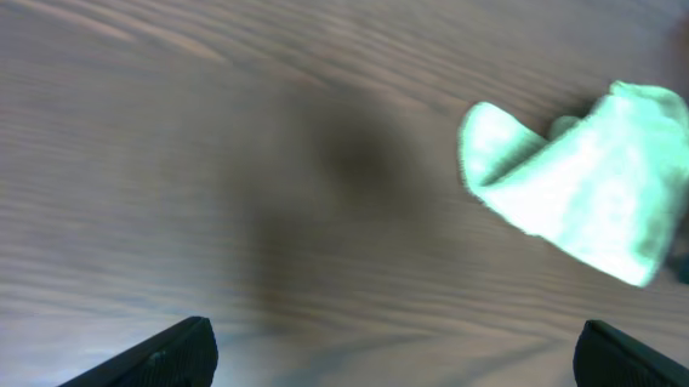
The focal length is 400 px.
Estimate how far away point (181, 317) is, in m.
0.23
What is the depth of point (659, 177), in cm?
38.3
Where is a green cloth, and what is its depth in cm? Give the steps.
Location: (588, 188)
Endpoints: (542, 237), (606, 95)
Span in the image = sqrt((606 - 542)^2 + (237 - 95)^2) = 156 px
Actual span: about 14.4 cm
Depth = focal length * actual span / span in the image = 400 * 14.4 / 156 = 36.9 cm
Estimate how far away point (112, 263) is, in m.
0.23
